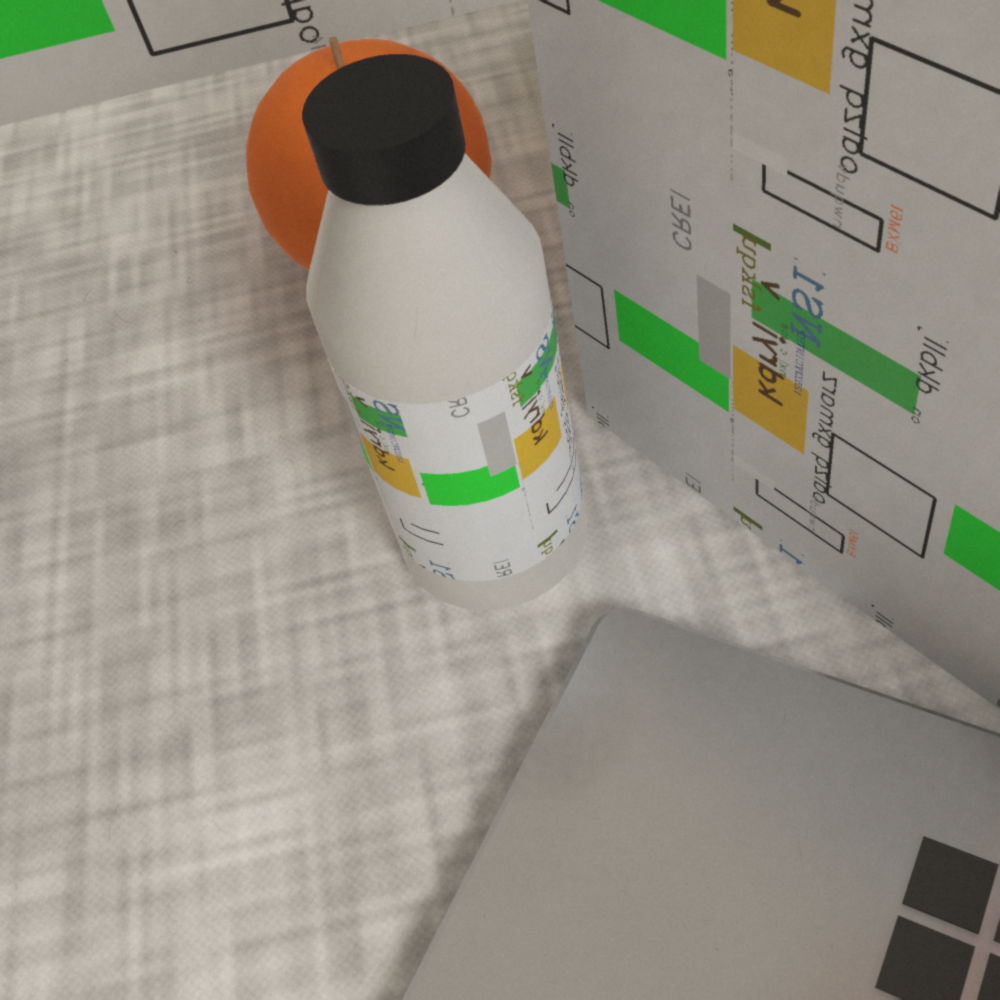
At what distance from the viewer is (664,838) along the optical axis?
28.4cm

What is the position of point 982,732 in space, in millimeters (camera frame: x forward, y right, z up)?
(287, 111, -53)

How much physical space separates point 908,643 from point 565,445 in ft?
0.328

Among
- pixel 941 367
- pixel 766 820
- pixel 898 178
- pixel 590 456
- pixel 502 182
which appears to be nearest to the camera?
pixel 898 178

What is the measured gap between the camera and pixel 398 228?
24.7cm

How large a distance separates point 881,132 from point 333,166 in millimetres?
100

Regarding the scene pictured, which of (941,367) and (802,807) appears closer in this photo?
(941,367)

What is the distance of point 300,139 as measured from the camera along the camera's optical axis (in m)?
0.370

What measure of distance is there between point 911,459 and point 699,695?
78mm

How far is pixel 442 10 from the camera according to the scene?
0.855 metres

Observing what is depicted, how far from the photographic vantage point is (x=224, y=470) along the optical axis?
38.5 centimetres

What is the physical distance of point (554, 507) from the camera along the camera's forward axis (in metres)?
0.319

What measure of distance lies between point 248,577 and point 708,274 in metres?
0.161

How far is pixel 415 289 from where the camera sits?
9.96 inches

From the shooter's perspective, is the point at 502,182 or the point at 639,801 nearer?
the point at 639,801

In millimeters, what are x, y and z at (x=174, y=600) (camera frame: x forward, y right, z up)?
(359, -93, -29)

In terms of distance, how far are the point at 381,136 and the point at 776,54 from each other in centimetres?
7.3

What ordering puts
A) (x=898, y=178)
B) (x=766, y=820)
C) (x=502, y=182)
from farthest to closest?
(x=502, y=182) → (x=766, y=820) → (x=898, y=178)

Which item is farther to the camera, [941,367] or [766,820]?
[766,820]

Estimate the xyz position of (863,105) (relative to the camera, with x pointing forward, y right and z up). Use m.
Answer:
(0.211, 0.061, 0.067)

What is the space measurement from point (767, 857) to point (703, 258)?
0.438 ft

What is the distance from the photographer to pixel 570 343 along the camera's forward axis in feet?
1.295

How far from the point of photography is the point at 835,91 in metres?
0.214
